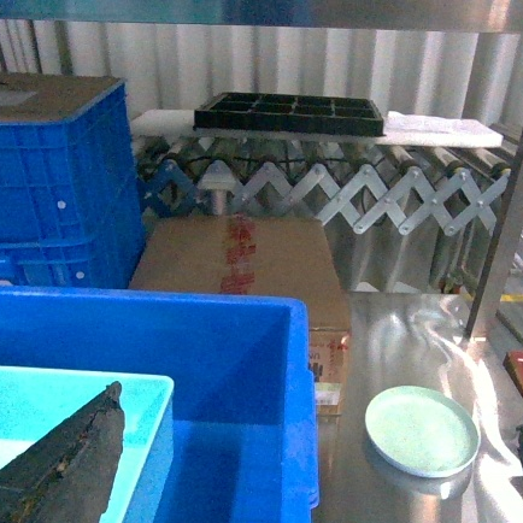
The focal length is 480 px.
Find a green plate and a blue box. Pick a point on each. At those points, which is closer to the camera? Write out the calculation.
Green plate: pixel (421, 430), depth ~ 80.9 cm
Blue box: pixel (239, 499), depth ~ 49.8 cm
Depths: 49.8 < 80.9
Answer: blue box
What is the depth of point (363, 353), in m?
0.97
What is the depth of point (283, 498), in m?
0.30
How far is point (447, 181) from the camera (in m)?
1.08
